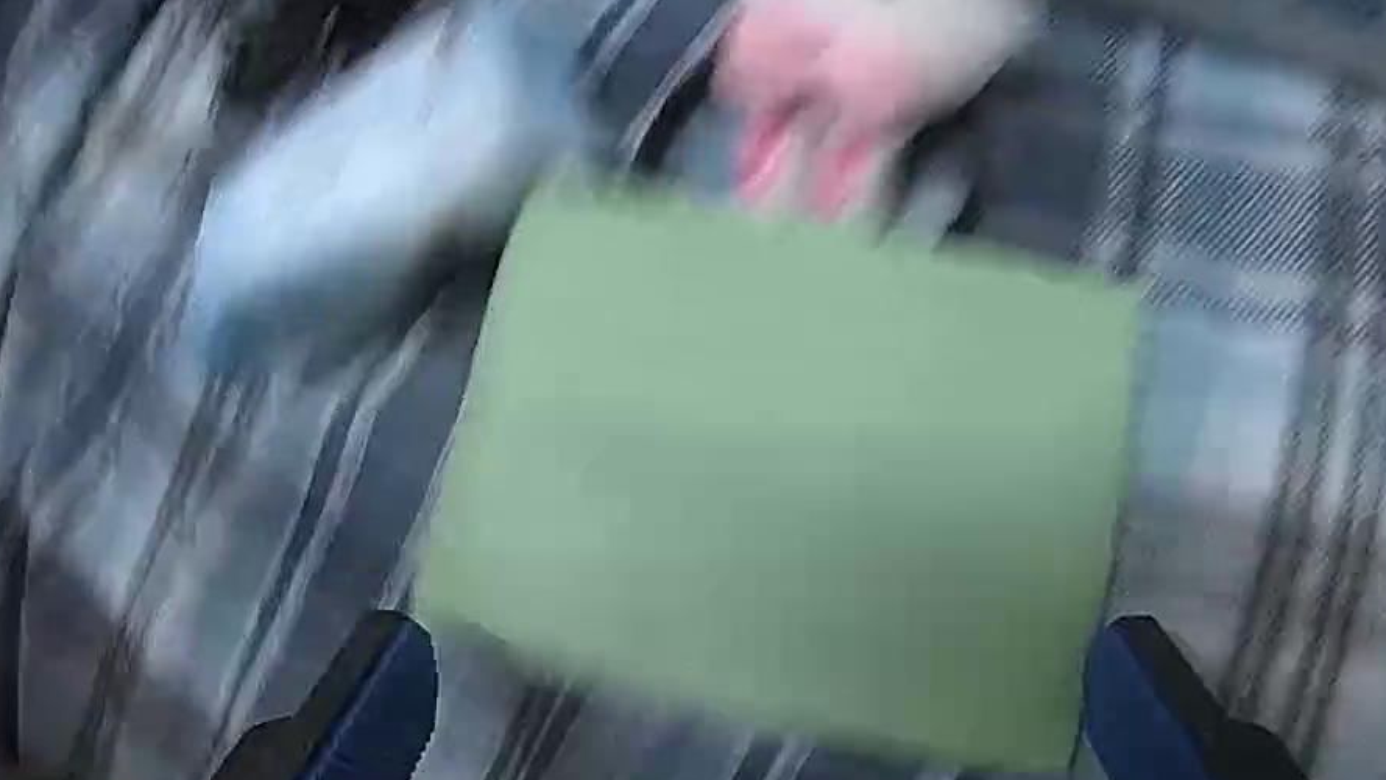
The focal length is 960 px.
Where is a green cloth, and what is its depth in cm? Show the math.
Position in the image: (786, 476)
Edges: (734, 724), (829, 226)
Span in the image = √((829 − 734)² + (724 − 226)²) = 507 px
Real span ≈ 6.8 cm
Distance = focal length × real span ÷ span in the image = 960 × 6.8 ÷ 507 = 12.9 cm
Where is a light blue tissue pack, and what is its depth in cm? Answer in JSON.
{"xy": [364, 180], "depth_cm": 14.4}
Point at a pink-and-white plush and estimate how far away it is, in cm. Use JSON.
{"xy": [866, 44], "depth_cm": 12.6}
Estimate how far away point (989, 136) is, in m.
0.14
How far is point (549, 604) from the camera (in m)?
0.13
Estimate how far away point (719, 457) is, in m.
0.12
